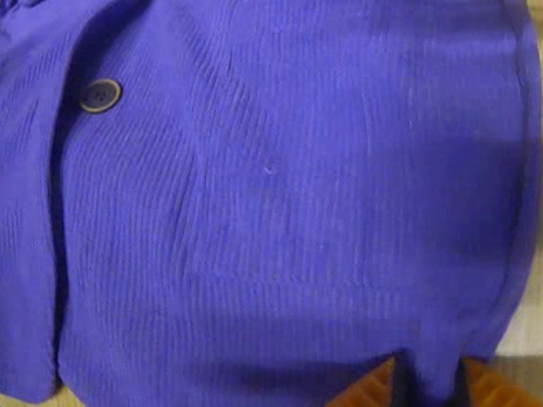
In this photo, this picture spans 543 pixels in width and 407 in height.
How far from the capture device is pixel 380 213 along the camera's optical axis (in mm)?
134

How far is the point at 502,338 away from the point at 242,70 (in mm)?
147

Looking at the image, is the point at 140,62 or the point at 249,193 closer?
the point at 249,193

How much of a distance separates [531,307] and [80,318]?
0.562ft

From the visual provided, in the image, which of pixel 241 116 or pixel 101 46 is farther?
pixel 101 46

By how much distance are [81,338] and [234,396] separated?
7.4 cm

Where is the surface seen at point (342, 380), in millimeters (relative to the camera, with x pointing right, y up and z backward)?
(19, -63, -128)

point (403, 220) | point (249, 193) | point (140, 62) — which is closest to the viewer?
point (403, 220)

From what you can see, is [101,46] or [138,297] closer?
[138,297]

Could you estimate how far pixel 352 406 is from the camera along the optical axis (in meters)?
0.11

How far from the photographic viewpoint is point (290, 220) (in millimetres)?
145

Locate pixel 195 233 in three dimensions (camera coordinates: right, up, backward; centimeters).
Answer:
(-2.8, -1.2, -15.7)

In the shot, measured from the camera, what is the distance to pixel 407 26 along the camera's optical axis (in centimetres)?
15.0

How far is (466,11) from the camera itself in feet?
0.47

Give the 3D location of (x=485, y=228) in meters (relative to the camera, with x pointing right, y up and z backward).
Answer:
(0.064, -0.009, -0.121)

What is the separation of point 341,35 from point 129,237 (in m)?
0.12

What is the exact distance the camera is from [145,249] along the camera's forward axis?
0.16m

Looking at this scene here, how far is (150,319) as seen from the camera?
154mm

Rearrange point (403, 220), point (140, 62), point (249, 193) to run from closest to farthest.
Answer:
point (403, 220) < point (249, 193) < point (140, 62)

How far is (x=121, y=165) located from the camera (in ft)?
0.57

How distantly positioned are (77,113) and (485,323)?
19.4 centimetres

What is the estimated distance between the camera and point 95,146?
18.2cm

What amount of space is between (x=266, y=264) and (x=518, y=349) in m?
0.09
